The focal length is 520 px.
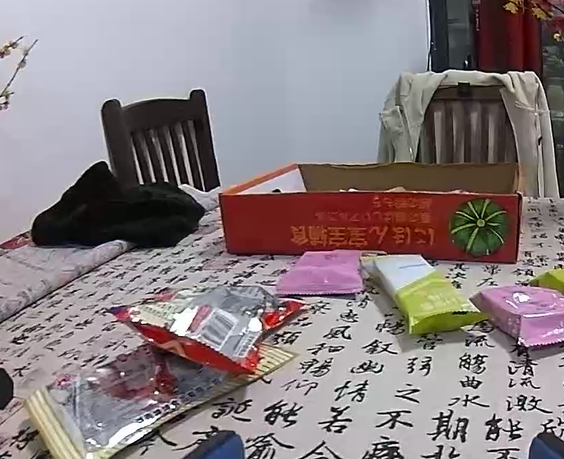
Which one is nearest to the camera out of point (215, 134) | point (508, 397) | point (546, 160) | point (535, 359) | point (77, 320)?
point (508, 397)

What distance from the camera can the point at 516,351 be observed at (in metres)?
0.306

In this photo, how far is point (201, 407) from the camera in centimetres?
29.7

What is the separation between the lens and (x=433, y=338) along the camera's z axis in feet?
1.125

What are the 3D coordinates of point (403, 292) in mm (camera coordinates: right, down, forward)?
(89, 46, 374)

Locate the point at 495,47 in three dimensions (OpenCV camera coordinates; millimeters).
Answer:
(626, -589, 1449)

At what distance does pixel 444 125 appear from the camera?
147.9 centimetres

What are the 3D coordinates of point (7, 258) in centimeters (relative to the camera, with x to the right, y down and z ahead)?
(-40.1, 2.4, 67.9)

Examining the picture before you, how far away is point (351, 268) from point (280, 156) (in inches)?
65.17

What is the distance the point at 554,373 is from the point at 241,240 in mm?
386

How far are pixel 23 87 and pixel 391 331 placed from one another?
2.945ft

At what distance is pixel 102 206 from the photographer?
0.733 meters

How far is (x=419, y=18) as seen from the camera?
1.952 meters

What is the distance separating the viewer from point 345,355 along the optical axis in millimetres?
336

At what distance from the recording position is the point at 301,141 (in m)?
2.125

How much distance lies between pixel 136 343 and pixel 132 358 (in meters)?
0.068

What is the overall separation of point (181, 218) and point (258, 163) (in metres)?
1.190

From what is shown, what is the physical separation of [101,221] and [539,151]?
1166 millimetres

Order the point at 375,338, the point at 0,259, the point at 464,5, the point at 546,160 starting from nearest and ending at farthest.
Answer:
the point at 375,338 < the point at 0,259 < the point at 546,160 < the point at 464,5

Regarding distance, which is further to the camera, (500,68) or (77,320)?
(500,68)

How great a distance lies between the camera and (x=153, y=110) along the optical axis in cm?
128.6

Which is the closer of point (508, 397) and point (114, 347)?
point (508, 397)
